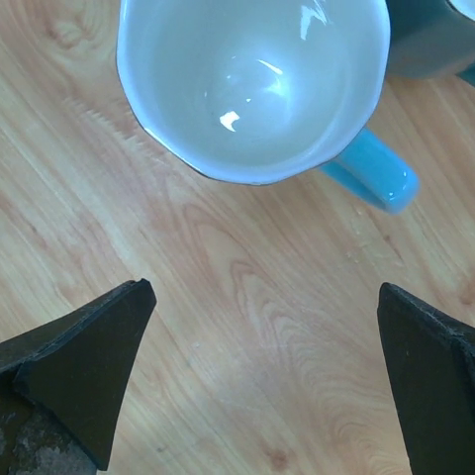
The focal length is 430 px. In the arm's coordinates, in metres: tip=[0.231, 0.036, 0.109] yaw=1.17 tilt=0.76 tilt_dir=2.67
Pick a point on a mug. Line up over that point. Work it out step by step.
Mug: at (250, 76)
Going straight down, the gripper lands at: (247, 248)
Error right in the image ≈ 0.000 m
Error up in the image ≈ 0.093 m
Image right, in the arm's axes = (cos(yaw), sin(yaw)) = (cos(1.17), sin(1.17)) = (0.390, 0.921)
Image up, in the arm's axes = (-sin(yaw), cos(yaw)) = (-0.921, 0.390)
Move = error right · image right + error up · image up = 0.000 · (0.390, 0.921) + 0.093 · (-0.921, 0.390) = (-0.086, 0.036) m
Goal = tip + move = (0.231, 0.036) + (-0.086, 0.036) = (0.145, 0.072) m
Distance to move = √((-0.086)² + 0.036²) = 0.093 m
Lined up already (within 0.02 m)? 0.093 ≥ 0.02, so no
